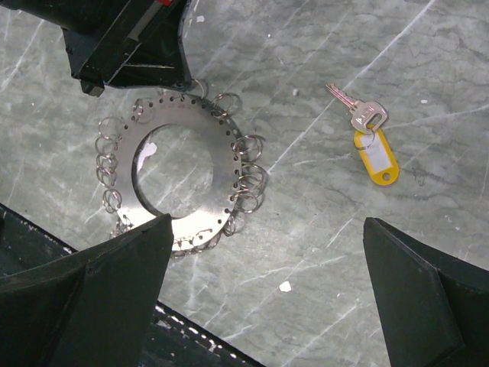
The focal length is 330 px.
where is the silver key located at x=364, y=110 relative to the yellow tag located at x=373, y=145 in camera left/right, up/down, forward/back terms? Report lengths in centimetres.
left 0.6; up 2.7; forward 0.2
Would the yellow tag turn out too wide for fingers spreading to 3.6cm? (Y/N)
N.
